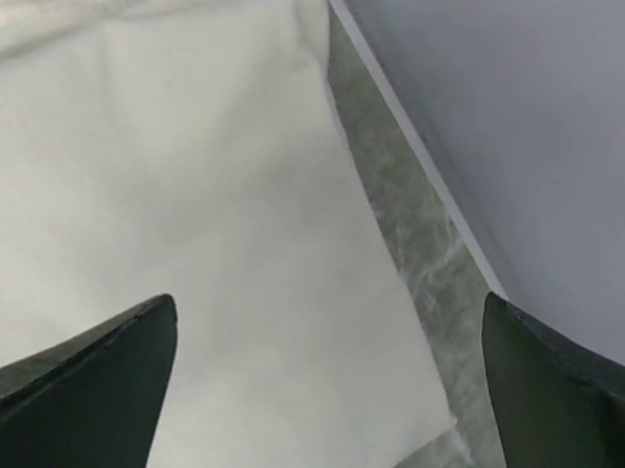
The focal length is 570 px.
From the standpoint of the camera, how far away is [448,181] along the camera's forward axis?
291 millimetres

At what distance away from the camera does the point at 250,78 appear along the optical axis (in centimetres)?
25.2

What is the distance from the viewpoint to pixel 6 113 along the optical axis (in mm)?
209

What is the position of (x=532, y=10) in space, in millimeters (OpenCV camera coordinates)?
(83, -84, 210)

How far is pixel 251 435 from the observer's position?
0.749 feet

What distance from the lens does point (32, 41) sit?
0.739 feet

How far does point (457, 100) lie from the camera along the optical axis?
0.902ft

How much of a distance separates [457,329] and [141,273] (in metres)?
0.15

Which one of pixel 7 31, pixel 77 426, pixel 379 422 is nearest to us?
pixel 77 426

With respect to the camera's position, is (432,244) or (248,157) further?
(432,244)

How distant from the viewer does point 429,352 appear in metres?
0.28

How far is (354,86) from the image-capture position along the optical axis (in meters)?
0.27

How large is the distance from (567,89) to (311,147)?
0.11 metres

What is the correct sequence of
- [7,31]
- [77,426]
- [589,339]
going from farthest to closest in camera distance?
[589,339], [7,31], [77,426]

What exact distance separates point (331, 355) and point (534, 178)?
0.12 m

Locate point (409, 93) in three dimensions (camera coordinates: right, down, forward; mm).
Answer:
(49, -71, 288)

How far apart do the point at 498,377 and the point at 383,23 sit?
209 millimetres

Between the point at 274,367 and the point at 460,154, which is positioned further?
the point at 460,154

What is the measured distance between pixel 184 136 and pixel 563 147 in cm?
15.8

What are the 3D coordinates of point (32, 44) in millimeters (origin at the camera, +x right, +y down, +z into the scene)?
(-107, -73, 225)

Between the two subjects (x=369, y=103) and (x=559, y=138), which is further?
(x=369, y=103)

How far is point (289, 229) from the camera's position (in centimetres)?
25.6

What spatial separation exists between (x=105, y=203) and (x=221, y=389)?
0.09 m
